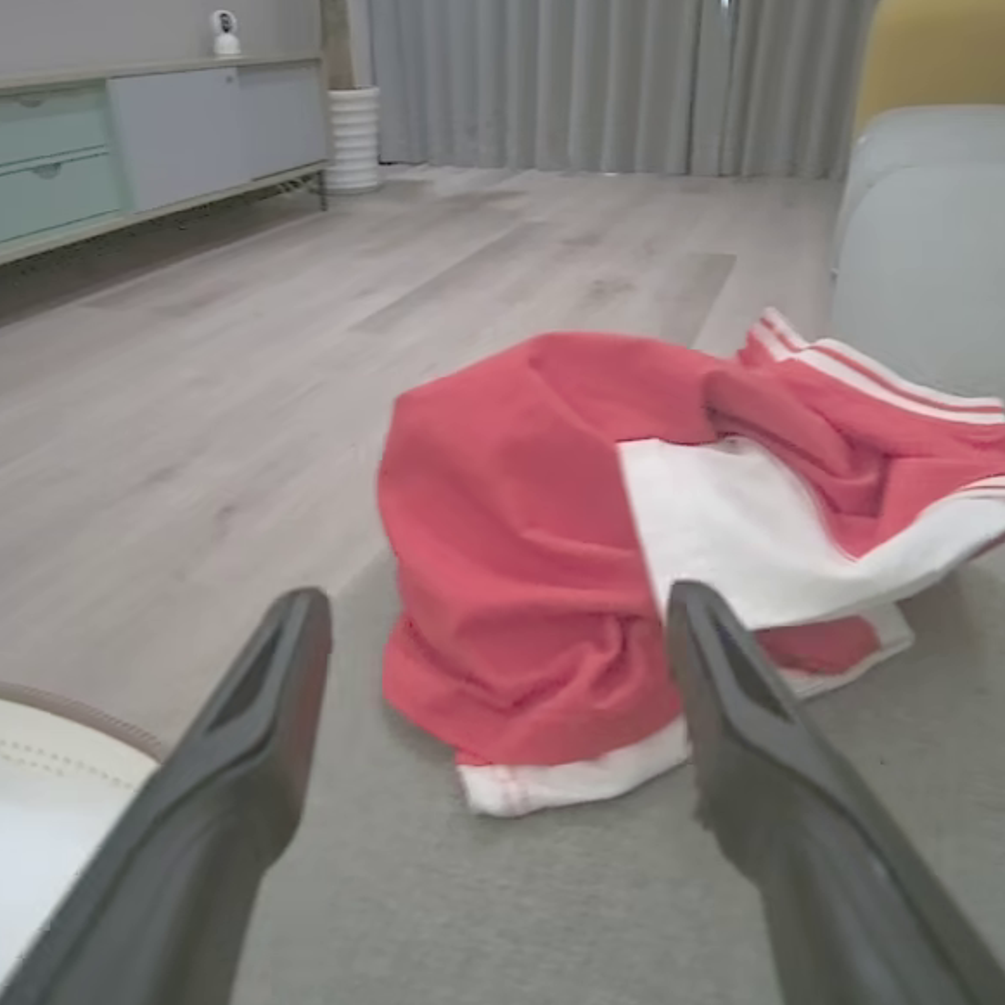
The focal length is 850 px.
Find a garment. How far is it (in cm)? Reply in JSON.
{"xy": [611, 464], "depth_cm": 27.2}
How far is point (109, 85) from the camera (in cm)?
201.0
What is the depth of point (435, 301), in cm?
199.5
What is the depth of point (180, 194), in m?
2.314
